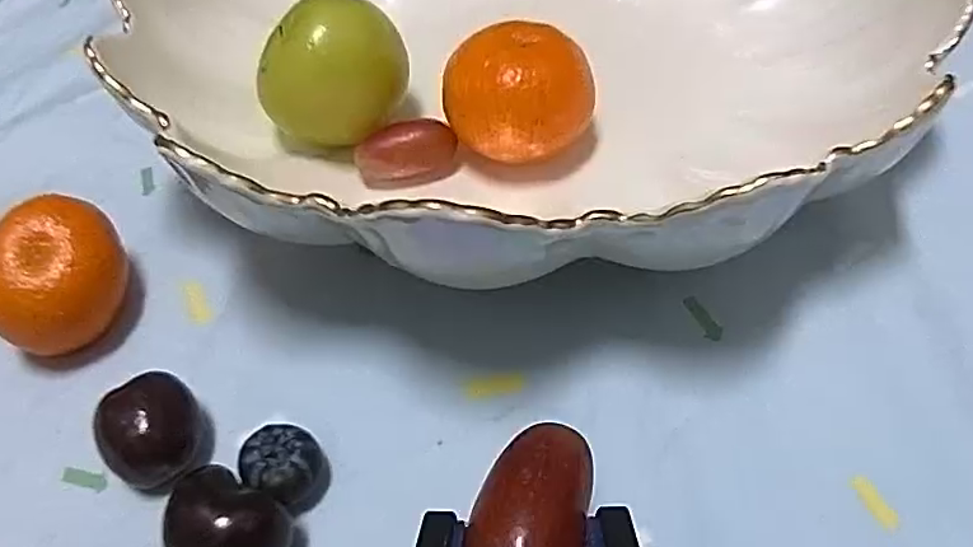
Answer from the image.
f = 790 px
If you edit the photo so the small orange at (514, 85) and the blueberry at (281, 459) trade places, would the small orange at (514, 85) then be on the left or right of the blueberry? left
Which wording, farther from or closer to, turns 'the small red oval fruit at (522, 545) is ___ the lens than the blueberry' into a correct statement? closer to
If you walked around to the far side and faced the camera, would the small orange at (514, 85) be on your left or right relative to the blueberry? left
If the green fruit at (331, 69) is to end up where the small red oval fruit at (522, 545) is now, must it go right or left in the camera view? right
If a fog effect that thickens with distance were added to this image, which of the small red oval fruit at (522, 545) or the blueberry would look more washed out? the blueberry
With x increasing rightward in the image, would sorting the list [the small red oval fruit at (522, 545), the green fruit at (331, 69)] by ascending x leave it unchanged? no
